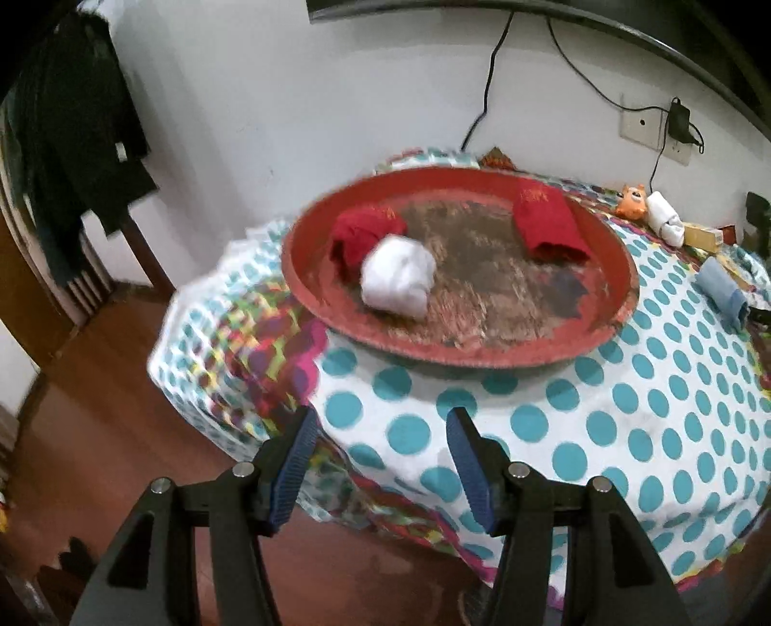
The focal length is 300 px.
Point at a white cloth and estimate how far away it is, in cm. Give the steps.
Pixel: (397, 272)
Edge pixels: (362, 266), (433, 283)
Size in pixels = √((433 - 362)² + (283 - 266)²) = 73 px
True size ≈ 4.8 cm
Depth = focal length × true size / size in pixels = 300 × 4.8 / 73 = 19.7 cm
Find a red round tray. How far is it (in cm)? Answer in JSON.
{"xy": [571, 309], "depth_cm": 20.1}
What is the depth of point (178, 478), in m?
0.71
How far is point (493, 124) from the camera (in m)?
0.39
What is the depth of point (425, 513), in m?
0.18
